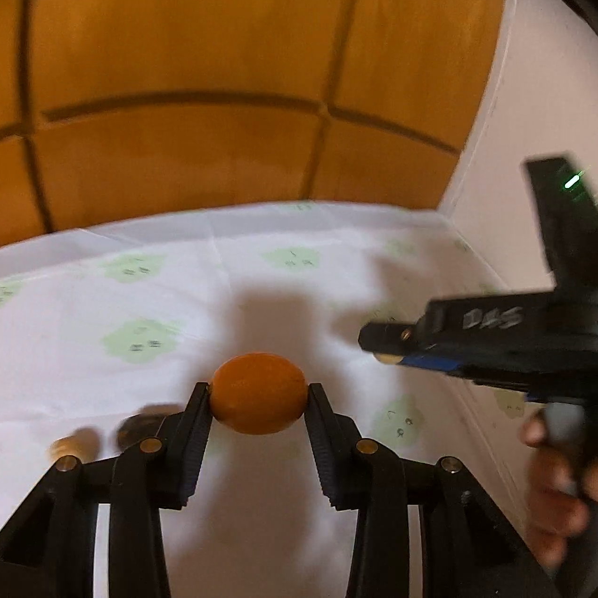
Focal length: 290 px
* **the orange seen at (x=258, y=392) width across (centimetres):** 3.7
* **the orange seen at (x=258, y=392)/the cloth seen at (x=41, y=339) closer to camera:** orange
